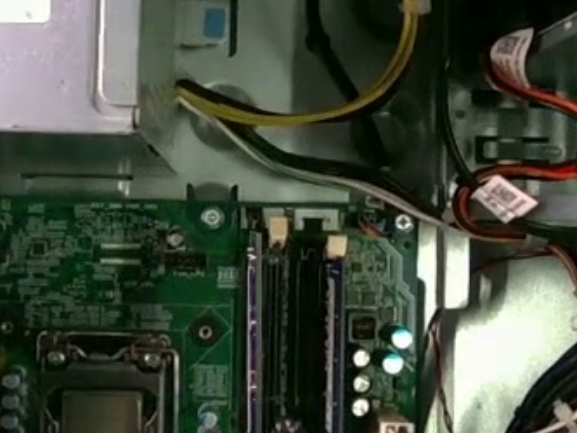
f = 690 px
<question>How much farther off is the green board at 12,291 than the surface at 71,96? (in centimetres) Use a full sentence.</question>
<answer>The difference in camera distance, the green board at 12,291 minus the surface at 71,96, is 13.5 cm.</answer>
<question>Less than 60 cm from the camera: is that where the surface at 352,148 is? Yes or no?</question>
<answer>yes</answer>
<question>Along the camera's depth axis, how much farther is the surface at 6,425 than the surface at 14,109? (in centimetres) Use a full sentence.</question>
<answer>The extra depth of the surface at 6,425 over the surface at 14,109 is 12.7 cm.</answer>
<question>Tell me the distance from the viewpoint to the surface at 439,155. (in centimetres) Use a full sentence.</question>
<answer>From the lens, the surface at 439,155 is about 27.8 cm away.</answer>
